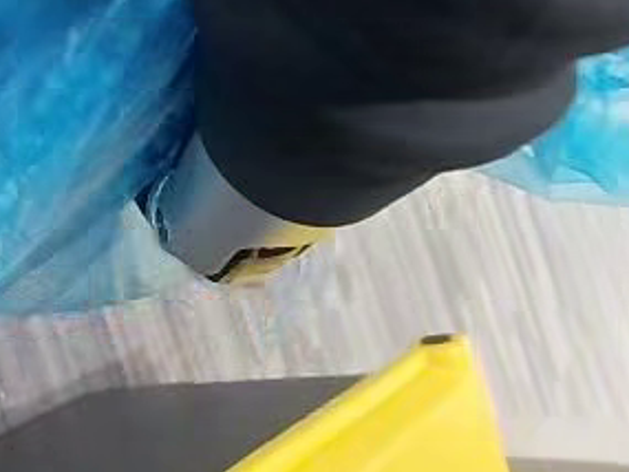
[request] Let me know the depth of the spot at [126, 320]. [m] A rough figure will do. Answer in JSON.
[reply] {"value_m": 0.81}
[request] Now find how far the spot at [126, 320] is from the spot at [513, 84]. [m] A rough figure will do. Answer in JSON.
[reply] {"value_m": 0.78}
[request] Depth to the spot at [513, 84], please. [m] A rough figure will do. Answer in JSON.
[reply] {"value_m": 0.08}
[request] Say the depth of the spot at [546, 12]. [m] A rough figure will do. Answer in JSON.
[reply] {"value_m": 0.07}
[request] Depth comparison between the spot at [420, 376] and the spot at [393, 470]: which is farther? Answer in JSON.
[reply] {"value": "spot at [420, 376]"}
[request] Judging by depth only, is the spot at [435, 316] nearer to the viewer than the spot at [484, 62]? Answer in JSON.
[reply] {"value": false}
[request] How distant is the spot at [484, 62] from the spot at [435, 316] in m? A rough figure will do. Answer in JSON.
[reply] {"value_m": 1.21}
